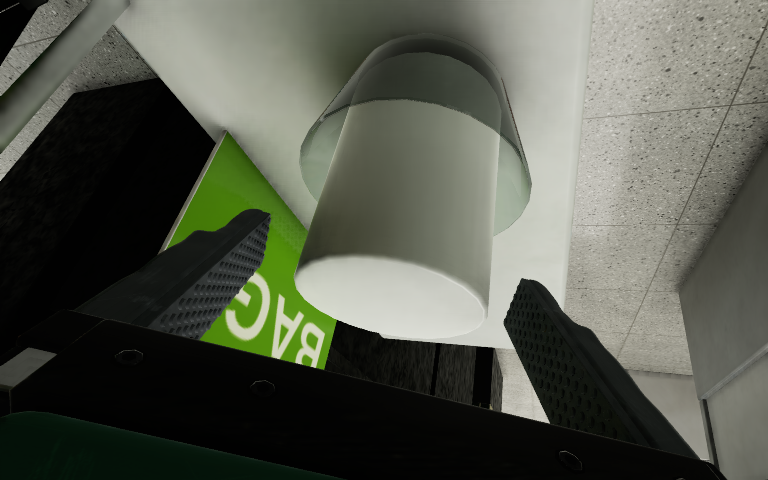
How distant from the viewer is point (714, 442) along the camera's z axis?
1703 mm

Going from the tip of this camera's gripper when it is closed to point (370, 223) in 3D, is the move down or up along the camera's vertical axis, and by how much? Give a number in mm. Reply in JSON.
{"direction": "up", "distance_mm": 19}

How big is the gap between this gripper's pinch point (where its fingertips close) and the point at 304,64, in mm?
123

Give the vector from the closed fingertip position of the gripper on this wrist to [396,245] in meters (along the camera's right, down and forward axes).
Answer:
(0.001, -0.011, -0.044)

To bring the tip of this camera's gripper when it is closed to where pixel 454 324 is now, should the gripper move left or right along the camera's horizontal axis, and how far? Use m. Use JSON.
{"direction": "right", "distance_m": 0.026}

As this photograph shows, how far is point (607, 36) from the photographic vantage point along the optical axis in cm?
109.6

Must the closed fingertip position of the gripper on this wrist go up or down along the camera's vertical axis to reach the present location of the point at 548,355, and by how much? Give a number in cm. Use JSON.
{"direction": "down", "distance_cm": 2.6}

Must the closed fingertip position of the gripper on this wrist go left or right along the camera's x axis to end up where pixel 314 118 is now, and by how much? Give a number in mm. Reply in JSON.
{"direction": "left", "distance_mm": 46}

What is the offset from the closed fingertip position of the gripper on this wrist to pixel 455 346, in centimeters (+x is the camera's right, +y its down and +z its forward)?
(40.0, 58.7, 219.1)

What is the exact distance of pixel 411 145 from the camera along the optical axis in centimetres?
16.4

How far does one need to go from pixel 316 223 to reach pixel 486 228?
0.219 feet

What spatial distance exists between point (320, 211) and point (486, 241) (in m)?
0.066

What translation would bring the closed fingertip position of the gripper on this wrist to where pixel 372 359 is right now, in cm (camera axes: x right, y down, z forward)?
(-3.6, 33.2, 103.0)

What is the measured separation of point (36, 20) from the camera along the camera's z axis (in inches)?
55.23

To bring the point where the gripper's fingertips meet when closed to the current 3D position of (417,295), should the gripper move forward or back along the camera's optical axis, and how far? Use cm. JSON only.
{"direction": "back", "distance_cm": 2.7}

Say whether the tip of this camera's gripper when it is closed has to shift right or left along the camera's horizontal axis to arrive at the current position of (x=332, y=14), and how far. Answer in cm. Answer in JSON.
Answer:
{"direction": "left", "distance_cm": 2.7}

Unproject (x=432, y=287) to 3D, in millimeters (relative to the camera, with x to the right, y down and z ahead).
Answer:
(17, 17, 150)

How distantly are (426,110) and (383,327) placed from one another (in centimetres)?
9.9

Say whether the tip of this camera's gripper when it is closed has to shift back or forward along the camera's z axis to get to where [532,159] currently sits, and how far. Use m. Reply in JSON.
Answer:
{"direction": "forward", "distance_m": 0.068}

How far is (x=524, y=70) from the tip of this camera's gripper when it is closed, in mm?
117
